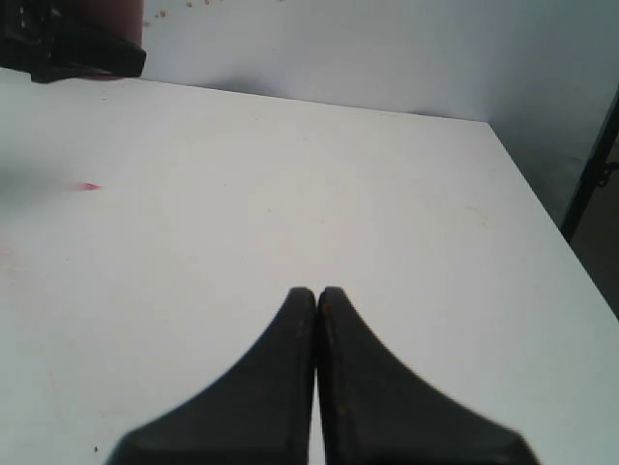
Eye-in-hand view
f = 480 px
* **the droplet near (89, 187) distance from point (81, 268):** 12.0 cm
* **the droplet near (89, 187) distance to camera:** 46.2 cm
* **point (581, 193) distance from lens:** 74.3 cm
